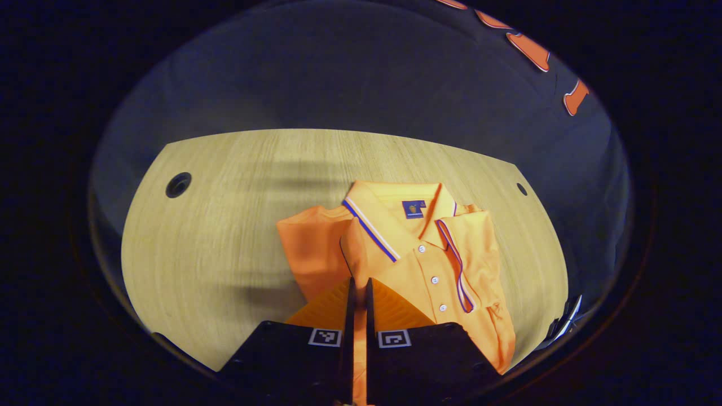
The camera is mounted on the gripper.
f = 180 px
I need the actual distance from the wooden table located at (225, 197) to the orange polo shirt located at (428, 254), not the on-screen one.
27.3 centimeters.

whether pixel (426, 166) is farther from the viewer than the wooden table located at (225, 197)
Yes.

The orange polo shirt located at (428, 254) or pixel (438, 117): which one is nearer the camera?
The orange polo shirt located at (428, 254).

